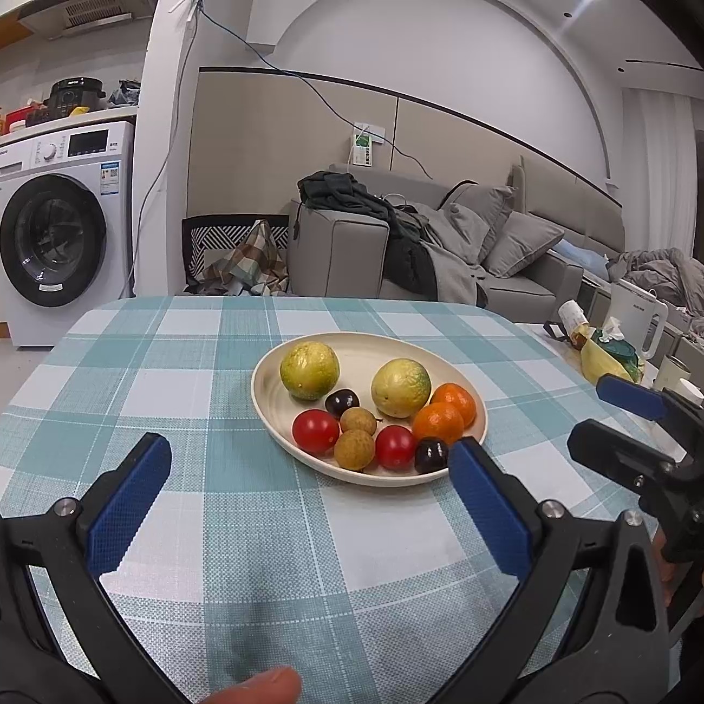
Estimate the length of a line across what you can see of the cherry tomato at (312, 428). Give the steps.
Actual size ≈ 3.2 cm
Opposite edges: (298, 415), (333, 447)
Size in the image = sqrt((333 - 298)^2 + (447 - 415)^2) = 47 px
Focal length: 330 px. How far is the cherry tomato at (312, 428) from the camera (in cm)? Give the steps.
Depth = focal length * actual size / size in the image = 330 * 3.2 / 47 = 22.5 cm
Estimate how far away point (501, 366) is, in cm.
37.4
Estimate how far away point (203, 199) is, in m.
1.460
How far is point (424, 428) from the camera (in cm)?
21.5
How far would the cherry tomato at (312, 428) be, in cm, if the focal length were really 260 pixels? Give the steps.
Depth = focal length * actual size / size in the image = 260 * 3.2 / 47 = 17.7 cm
